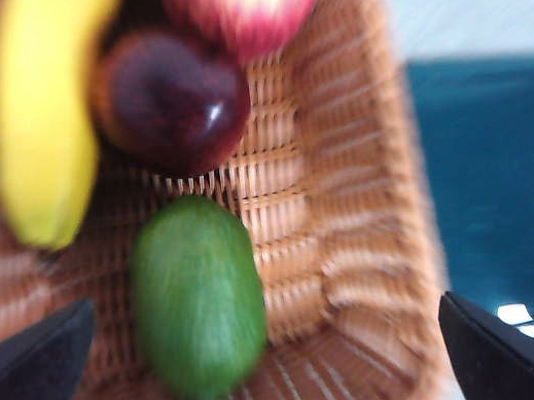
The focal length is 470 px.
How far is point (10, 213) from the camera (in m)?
0.178
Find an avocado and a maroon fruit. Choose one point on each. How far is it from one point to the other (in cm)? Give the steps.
Avocado: at (198, 292), depth ~ 17.2 cm
Maroon fruit: at (173, 97), depth ~ 17.8 cm
Offset across the image ~ 7.4 cm
Depth offset = 17.8 - 17.2 = 0.6 cm
Distance = sqrt(offset across the image**2 + depth offset**2) = sqrt(7.4**2 + 0.6**2) = 7.4 cm
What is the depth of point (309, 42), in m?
0.237
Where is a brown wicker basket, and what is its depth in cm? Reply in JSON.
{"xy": [324, 185], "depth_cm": 24.2}
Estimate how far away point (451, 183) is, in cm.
27.0
